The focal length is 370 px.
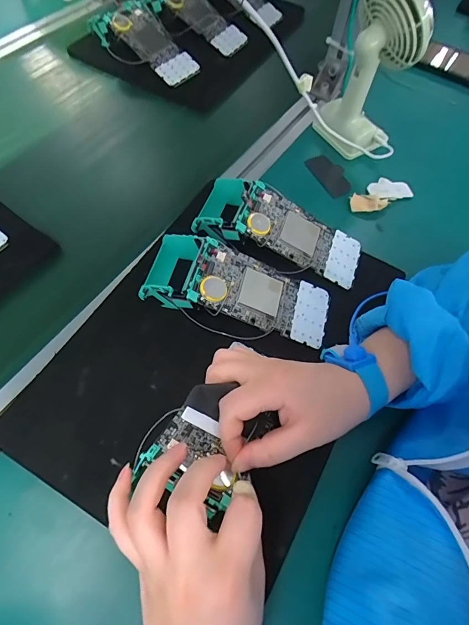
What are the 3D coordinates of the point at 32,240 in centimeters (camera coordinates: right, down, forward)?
(-21.8, -7.7, 40.4)

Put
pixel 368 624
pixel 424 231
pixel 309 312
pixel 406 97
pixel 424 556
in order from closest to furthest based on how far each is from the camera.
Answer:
pixel 368 624 < pixel 424 556 < pixel 309 312 < pixel 406 97 < pixel 424 231

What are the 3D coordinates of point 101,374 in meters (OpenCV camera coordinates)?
(-0.118, 0.055, 0.333)

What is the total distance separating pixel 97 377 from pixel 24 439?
0.072m

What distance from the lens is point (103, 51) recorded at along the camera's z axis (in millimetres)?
548

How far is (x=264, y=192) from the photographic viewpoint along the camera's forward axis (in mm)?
391

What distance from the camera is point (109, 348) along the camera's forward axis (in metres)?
0.346

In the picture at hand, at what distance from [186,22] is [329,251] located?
435 millimetres

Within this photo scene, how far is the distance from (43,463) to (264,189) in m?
0.322

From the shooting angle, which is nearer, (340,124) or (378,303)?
(378,303)

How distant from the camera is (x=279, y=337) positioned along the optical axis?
34.8cm

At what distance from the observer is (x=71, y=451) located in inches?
11.78

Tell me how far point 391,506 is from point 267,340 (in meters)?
0.160

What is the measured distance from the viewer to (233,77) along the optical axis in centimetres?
58.3

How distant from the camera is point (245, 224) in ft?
1.214

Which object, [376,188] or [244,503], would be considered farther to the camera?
[376,188]

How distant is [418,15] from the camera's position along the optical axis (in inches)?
13.84

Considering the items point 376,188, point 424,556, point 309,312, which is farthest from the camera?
point 376,188

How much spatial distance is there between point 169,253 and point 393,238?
0.589 meters

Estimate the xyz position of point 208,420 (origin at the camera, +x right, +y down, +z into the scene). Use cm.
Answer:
(-1.9, 7.7, 26.5)

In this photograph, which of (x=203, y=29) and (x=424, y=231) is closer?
(x=203, y=29)

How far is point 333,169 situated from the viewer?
479mm

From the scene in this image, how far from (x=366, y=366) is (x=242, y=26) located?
1.911 feet
